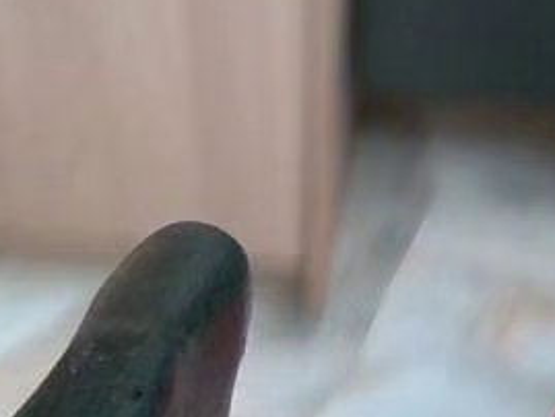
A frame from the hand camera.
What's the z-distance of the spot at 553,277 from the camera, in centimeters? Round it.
100 centimeters or so.
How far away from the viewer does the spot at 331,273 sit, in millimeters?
Depth: 991 millimeters.
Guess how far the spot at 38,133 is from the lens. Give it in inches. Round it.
33 inches, roughly.
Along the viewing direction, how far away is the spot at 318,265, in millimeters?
About 901 millimeters from the camera.
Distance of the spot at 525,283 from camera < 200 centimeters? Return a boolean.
true
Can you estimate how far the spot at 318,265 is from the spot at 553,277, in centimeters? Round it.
About 32 centimeters apart.
